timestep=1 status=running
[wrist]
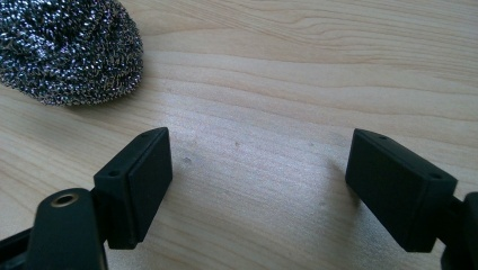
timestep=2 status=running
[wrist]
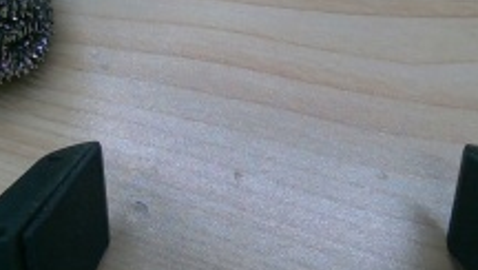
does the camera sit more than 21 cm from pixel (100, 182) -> No.
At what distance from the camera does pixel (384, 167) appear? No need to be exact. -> About 12 cm.
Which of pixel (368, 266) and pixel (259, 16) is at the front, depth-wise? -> Pixel (368, 266).
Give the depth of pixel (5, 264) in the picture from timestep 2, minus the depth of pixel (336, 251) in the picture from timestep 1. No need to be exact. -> -3 cm.
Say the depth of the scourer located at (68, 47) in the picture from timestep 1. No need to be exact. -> About 9 cm.
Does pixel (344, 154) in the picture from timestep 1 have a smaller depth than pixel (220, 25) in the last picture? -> Yes.
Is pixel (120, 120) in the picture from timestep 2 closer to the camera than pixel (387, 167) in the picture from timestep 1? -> No.
